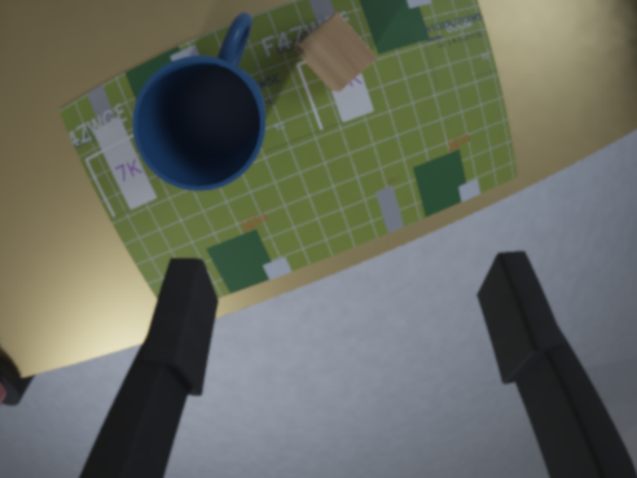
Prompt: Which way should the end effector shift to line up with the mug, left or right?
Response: Left.

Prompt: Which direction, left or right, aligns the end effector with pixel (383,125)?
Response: Right.

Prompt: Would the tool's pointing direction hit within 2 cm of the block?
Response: Yes.

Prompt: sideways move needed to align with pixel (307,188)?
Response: 1.9 cm to the left.

